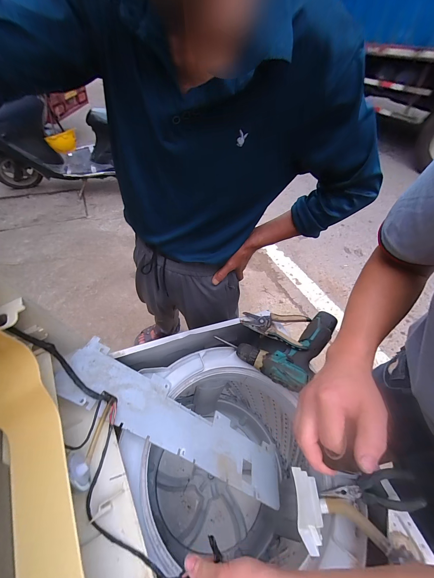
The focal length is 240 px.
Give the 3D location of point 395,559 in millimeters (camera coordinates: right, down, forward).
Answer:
(256, 388, 350)

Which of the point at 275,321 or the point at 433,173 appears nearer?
the point at 433,173

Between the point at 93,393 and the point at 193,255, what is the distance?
32.3cm

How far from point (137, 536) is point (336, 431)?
0.311 meters

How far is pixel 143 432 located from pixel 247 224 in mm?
439

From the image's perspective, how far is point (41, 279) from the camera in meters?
1.651

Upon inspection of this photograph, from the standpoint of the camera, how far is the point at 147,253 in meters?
0.598

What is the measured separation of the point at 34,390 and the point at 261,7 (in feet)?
1.863

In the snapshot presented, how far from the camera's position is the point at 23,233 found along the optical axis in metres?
1.953

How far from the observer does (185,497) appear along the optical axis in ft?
2.358

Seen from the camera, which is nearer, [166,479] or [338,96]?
[338,96]

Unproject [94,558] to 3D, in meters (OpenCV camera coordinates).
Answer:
(-0.159, 0.349, 0.317)

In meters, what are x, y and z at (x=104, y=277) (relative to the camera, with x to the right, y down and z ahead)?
(-0.801, -0.084, 1.732)

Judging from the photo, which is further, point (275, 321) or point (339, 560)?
point (275, 321)

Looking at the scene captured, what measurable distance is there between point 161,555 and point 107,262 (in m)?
1.745

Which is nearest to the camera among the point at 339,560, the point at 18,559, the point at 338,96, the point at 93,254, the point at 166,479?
the point at 18,559

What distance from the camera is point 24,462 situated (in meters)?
0.290

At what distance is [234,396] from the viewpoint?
869 mm

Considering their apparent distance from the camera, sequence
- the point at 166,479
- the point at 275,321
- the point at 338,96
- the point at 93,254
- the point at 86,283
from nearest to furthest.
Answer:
1. the point at 338,96
2. the point at 275,321
3. the point at 166,479
4. the point at 86,283
5. the point at 93,254

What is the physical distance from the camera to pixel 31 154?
7.040 ft

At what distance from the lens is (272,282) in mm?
1867

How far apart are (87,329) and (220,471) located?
1215mm

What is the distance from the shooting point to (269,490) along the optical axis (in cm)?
49.6
